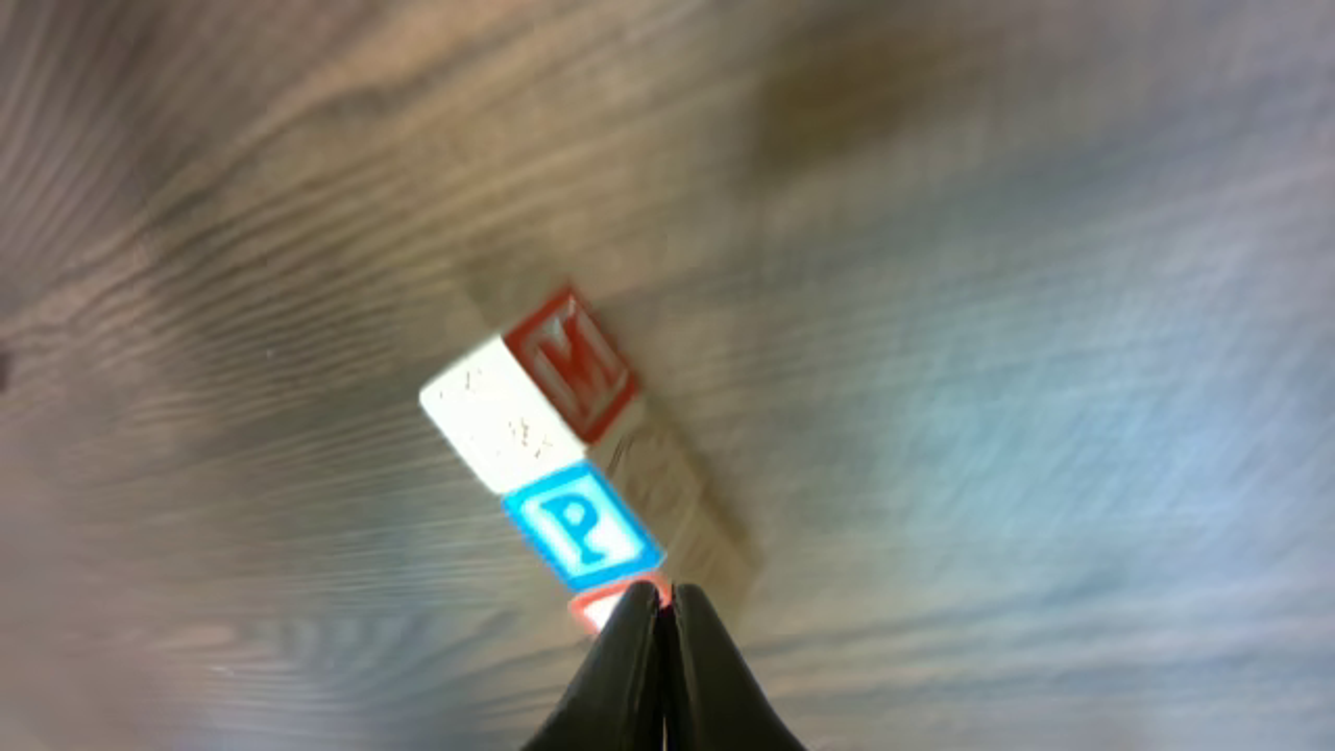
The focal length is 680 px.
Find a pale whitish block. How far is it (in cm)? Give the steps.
Location: (497, 420)
Endpoints: (455, 364), (542, 476)
Apparent size = √((542 − 455)² + (476 − 364)²) = 142 px
Actual size ≈ 3.0 cm
Depth = focal length × actual size / apparent size = 680 × 3.0 / 142 = 14.4 cm
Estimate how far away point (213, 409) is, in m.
0.238
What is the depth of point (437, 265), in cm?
16.9
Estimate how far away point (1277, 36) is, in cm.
9.4
